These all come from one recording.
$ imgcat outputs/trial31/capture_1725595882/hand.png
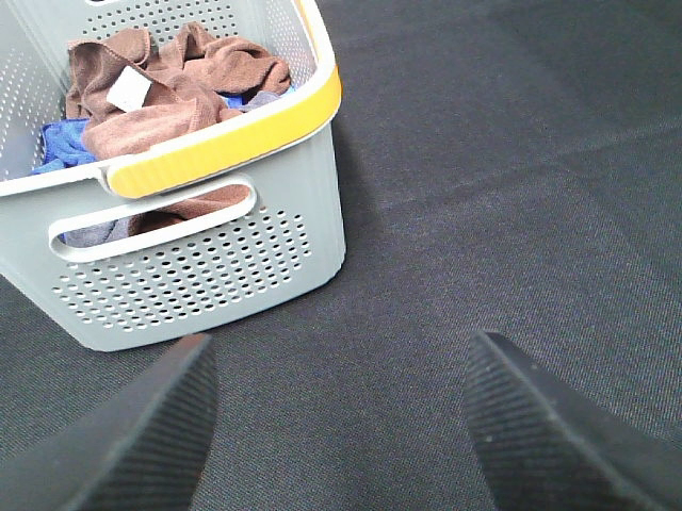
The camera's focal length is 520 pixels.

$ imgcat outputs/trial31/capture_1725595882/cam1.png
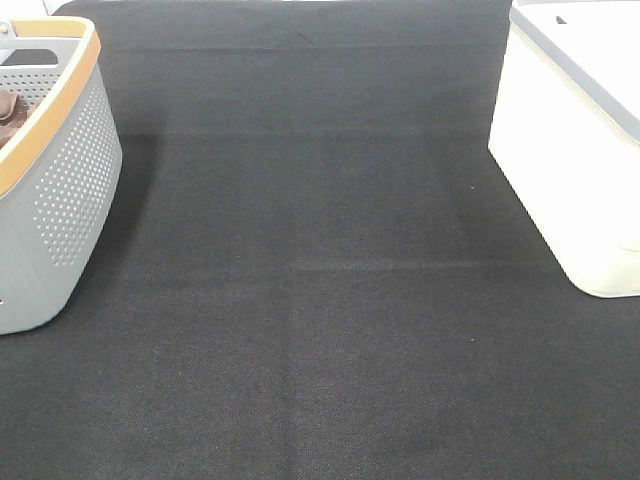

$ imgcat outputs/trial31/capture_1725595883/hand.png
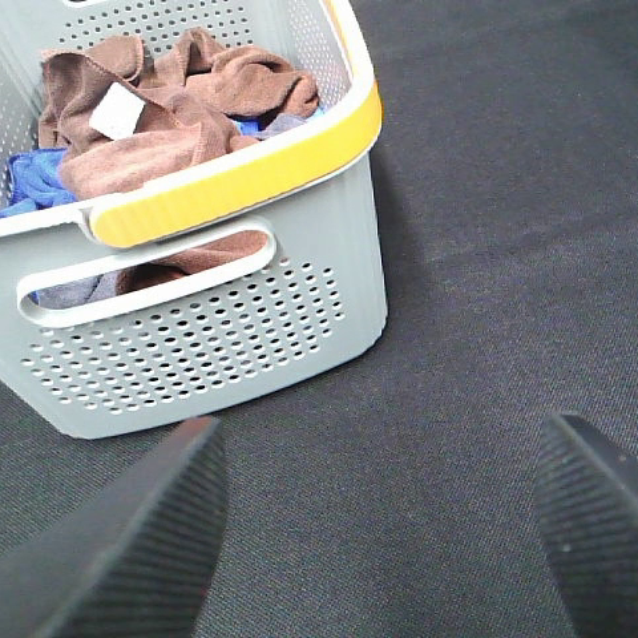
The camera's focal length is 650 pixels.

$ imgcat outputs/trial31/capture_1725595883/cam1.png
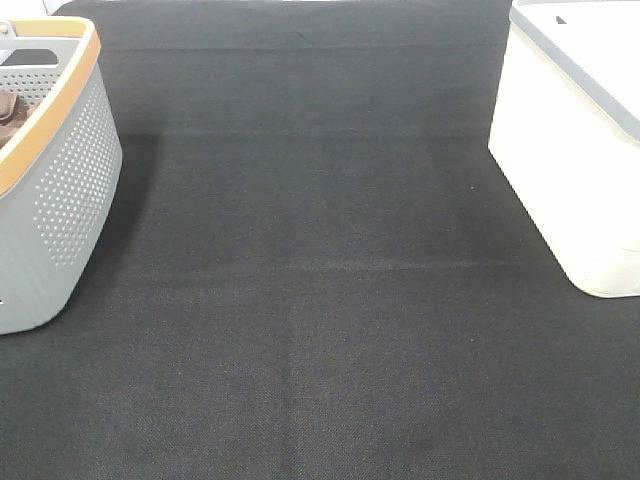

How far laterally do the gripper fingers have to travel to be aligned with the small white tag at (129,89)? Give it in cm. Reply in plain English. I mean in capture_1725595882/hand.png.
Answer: My estimate is 16.9 centimeters to the left.
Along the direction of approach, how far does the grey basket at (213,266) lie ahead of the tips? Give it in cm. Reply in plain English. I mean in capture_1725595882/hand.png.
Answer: 22.9 centimeters.
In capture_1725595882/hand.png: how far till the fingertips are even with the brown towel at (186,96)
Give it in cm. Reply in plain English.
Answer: About 39.6 centimeters, forward only.
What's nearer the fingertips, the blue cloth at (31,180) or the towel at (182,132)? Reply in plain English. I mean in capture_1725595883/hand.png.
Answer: The towel, it's closer.
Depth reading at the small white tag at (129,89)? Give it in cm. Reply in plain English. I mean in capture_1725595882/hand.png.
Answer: Estimated at 44.1 centimeters.
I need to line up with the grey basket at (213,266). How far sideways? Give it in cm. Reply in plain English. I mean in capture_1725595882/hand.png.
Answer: 8.3 centimeters to the left, more or less.
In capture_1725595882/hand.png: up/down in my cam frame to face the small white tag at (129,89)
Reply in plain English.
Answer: Up, toward the small white tag at (129,89).
